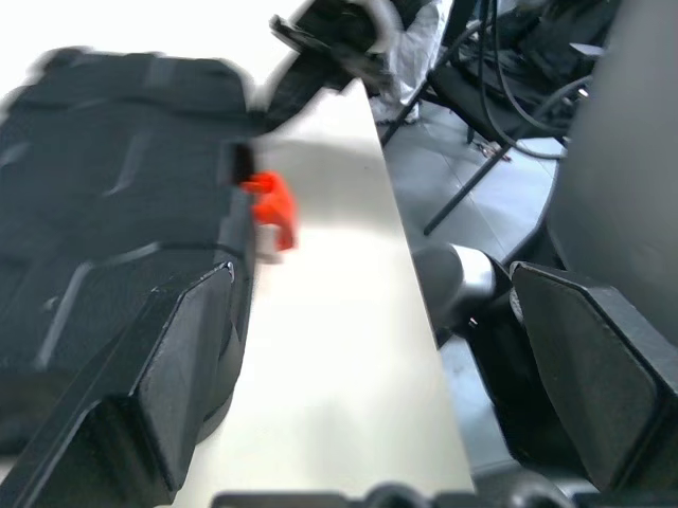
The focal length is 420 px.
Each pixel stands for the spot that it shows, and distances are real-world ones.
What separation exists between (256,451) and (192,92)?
0.207 meters

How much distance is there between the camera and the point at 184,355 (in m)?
0.074

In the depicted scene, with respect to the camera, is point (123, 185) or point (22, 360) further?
point (123, 185)

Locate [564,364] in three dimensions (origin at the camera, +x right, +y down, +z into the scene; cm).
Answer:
(4.5, 2.2, 8.2)

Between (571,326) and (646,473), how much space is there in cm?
2.6

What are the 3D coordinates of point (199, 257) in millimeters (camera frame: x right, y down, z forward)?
(-53, 1, 163)

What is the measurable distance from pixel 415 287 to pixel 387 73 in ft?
0.444

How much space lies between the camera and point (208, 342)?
0.282ft

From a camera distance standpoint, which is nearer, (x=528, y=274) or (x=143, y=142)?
(x=528, y=274)

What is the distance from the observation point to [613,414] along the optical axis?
0.068 m

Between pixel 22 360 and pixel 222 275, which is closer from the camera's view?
pixel 222 275

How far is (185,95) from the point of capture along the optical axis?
25.1 cm

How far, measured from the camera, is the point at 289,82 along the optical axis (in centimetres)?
25.8

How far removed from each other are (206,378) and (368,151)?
0.280 metres

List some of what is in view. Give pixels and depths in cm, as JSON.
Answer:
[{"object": "case", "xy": [105, 159], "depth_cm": 19.9}]

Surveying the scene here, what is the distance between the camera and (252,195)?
20.6 cm

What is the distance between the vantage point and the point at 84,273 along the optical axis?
0.510ft

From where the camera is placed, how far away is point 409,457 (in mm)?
179
